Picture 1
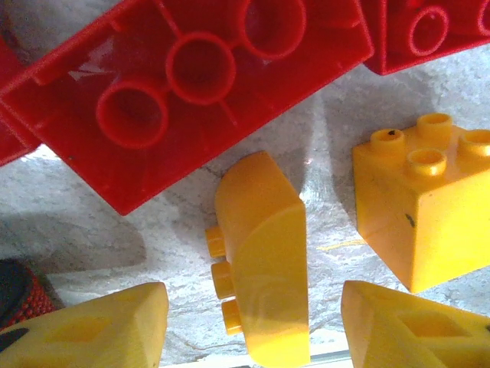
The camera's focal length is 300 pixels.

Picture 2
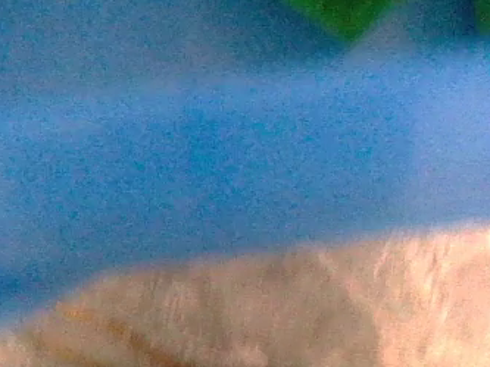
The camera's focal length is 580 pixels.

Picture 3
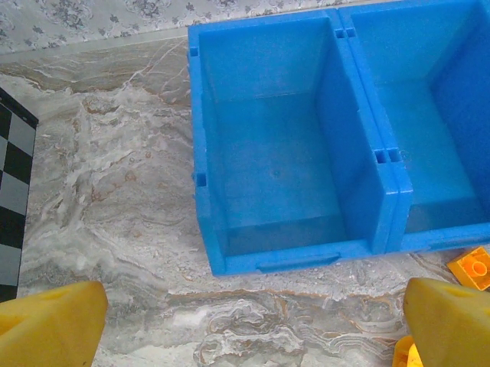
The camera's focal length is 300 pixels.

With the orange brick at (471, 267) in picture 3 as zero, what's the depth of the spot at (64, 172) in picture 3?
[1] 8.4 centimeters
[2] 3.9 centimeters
1
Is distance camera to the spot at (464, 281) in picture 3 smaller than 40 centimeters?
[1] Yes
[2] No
1
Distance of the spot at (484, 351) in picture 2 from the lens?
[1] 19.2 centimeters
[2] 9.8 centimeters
2
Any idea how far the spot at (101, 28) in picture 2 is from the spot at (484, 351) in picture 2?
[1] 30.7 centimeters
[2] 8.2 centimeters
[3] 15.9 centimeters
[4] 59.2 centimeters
2
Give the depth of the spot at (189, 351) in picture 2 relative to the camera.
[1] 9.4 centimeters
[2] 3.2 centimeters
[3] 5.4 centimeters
1
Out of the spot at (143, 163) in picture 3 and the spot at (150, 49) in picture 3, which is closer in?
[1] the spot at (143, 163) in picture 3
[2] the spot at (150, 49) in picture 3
1
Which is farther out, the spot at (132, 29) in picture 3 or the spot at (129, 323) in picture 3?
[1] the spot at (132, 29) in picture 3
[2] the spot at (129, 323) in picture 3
1
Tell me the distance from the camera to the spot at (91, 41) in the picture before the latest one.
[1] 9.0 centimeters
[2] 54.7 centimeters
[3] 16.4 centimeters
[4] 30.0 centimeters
1
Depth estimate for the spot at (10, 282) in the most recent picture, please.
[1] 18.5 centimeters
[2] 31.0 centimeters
2
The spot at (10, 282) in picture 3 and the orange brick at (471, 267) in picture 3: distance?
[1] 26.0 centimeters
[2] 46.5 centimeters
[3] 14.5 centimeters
2
